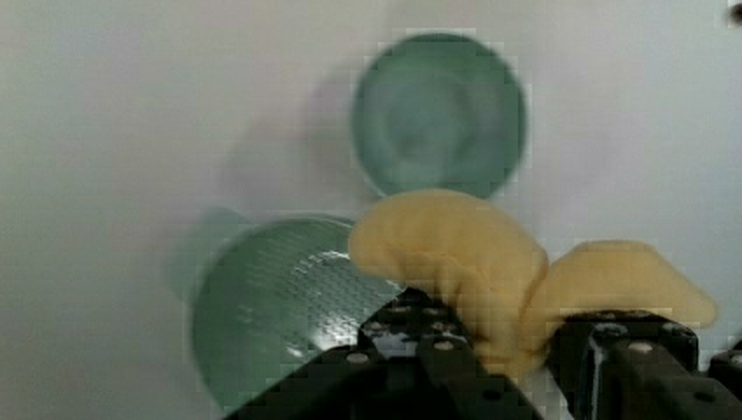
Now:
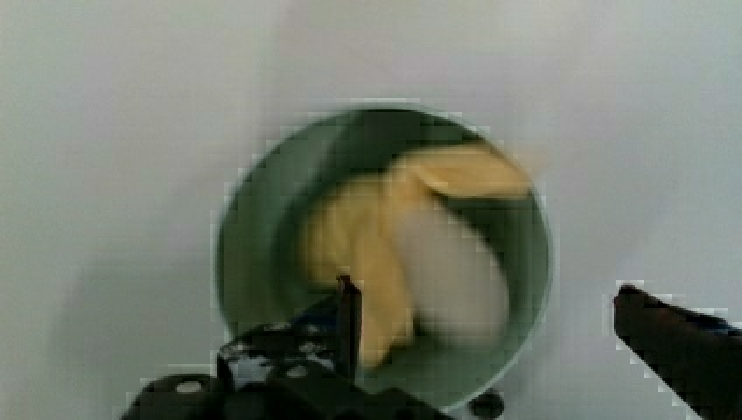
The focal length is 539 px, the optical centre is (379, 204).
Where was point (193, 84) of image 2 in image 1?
[220, 170]
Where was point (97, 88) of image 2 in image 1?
[156, 159]
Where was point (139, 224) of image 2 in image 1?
[172, 254]
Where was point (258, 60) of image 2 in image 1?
[264, 162]
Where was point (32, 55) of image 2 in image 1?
[114, 127]
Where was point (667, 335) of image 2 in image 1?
on the gripper
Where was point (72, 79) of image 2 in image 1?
[140, 150]
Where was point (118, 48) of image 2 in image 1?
[174, 135]
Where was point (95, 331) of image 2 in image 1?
[136, 316]
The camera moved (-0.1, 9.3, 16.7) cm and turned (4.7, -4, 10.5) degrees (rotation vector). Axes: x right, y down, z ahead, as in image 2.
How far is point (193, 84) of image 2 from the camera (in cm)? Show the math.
Same point in image 1: (220, 170)
Lens distortion: small
Without the rotation = (220, 170) rotated by (-4.7, 4, -10.5) degrees = (260, 240)
Shift in y = 240 - 84 = 156 px
Pixels from centre = 240 - 204 = 36 px
Depth = (focal length * move down - pixels from centre * move ahead) / shift = (539 * 9.3 - 36 * 16.7) / 156 = (5012.7 - 601.2) / 156 = 4411.5 / 156 = 28.3 cm
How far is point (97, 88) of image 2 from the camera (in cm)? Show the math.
Same point in image 1: (156, 159)
Lens distortion: small
Without the rotation = (156, 159) rotated by (-4.7, 4, -10.5) degrees = (198, 241)
Shift in y = 241 - 88 = 153 px
Pixels from centre = 241 - 204 = 37 px
Depth = (focal length * move down - pixels from centre * move ahead) / shift = (539 * 9.3 - 37 * 16.7) / 153 = (5012.7 - 617.9) / 153 = 4394.8 / 153 = 28.7 cm
